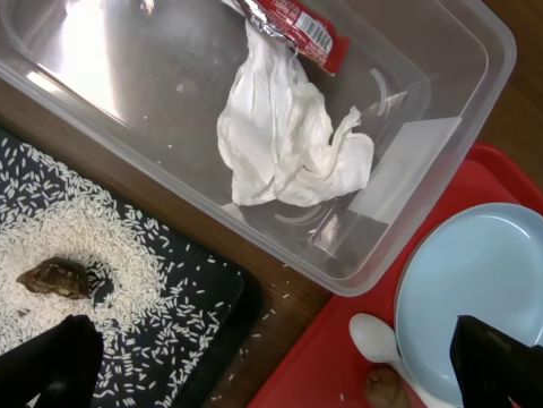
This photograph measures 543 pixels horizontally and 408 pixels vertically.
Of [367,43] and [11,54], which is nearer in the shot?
[11,54]

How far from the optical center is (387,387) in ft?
0.980

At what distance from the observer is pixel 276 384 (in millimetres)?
309

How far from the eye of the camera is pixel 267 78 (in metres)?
0.270

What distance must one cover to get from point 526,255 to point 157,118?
1.145 ft

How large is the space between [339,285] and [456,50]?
0.560 feet

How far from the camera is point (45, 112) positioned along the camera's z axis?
0.870 feet

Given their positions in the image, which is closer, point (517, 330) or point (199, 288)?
point (199, 288)

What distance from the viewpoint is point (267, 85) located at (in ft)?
0.889

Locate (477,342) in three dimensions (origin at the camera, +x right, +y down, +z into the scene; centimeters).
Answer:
(4.7, 3.2, 8.2)

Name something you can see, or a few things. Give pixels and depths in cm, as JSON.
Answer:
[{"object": "black tray", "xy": [198, 296], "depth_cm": 29.1}, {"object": "white napkin", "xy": [293, 141], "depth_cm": 27.2}]

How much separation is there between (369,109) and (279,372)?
0.761 feet

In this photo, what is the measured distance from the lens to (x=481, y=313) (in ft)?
1.101

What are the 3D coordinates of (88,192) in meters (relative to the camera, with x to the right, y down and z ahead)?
(-0.135, -0.009, 0.271)

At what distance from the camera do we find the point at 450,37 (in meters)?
0.231

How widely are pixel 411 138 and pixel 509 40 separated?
81mm

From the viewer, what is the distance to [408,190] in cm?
22.7

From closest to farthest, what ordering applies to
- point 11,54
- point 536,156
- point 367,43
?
1. point 11,54
2. point 367,43
3. point 536,156
